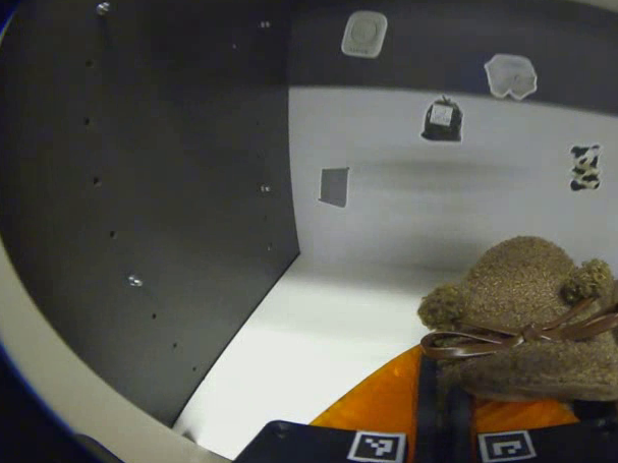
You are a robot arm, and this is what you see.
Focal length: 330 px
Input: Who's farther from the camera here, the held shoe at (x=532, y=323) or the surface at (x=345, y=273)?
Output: The surface at (x=345, y=273)
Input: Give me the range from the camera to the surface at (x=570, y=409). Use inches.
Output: Roughly 2.2 inches
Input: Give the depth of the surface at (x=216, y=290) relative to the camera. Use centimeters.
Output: Roughly 25.3 centimeters
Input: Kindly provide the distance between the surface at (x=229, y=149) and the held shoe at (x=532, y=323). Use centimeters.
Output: Roughly 23.2 centimeters
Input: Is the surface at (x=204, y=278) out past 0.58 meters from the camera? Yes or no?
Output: No
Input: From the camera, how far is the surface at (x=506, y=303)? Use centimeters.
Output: Roughly 10.3 centimeters
